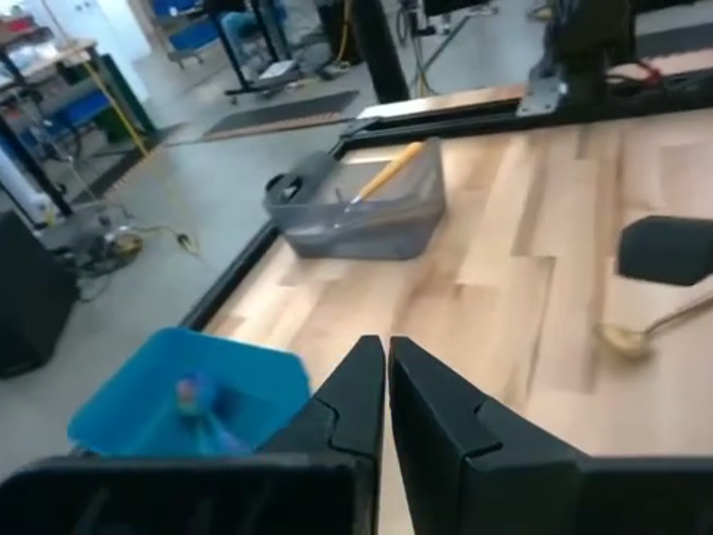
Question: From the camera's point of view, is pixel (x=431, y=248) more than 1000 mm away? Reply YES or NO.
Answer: NO

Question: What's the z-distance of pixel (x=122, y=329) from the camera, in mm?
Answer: Roughly 2224 mm

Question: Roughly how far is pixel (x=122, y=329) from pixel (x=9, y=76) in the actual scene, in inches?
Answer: Roughly 75.1 in

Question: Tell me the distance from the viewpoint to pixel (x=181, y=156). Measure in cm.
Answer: Roughly 398.6 cm

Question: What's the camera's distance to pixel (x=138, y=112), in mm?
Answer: Roughly 4761 mm

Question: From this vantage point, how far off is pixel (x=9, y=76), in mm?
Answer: Roughly 2875 mm

